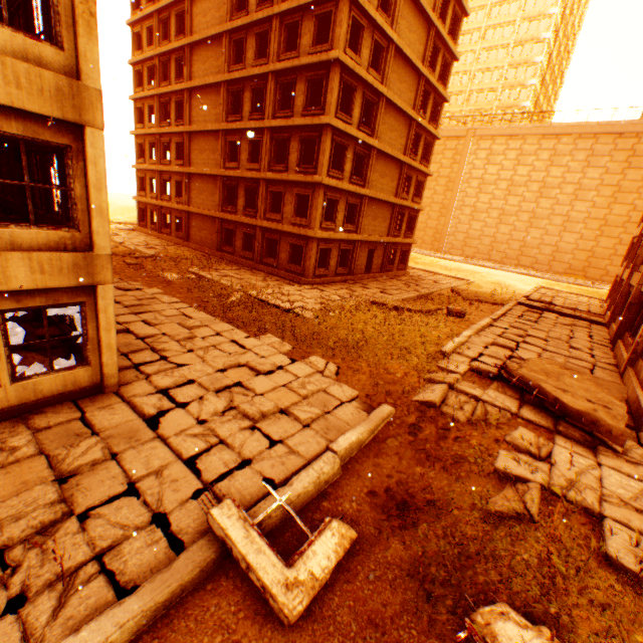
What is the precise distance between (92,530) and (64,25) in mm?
8096

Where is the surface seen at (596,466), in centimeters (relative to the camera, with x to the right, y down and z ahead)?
(553, 292, 647)

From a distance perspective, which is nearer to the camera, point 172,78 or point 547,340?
point 547,340

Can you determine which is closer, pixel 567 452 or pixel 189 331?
pixel 567 452

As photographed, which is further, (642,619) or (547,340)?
(547,340)

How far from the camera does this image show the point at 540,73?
51469 millimetres

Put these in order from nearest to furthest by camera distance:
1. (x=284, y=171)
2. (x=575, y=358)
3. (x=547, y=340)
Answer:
(x=575, y=358), (x=547, y=340), (x=284, y=171)

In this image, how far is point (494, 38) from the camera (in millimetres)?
52531

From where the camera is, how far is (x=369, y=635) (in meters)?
4.14

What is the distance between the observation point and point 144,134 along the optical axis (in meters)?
30.8

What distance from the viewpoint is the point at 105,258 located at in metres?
6.82

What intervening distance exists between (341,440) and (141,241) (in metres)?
28.7

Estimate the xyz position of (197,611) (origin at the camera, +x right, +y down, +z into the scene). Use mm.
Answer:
(-1535, 3585, 3977)

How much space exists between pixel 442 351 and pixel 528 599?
751cm

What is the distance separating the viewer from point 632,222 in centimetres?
3931

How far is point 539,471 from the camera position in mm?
6117

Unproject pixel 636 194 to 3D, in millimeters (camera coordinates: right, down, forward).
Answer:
(37932, -15306, 38719)

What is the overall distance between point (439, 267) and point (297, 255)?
19801 millimetres

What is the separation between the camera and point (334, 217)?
21484 millimetres

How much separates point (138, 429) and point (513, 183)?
181 ft

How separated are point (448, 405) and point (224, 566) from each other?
21.0 feet

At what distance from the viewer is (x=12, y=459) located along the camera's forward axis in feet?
18.0

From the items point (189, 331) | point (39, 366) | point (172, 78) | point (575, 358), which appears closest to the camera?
point (39, 366)
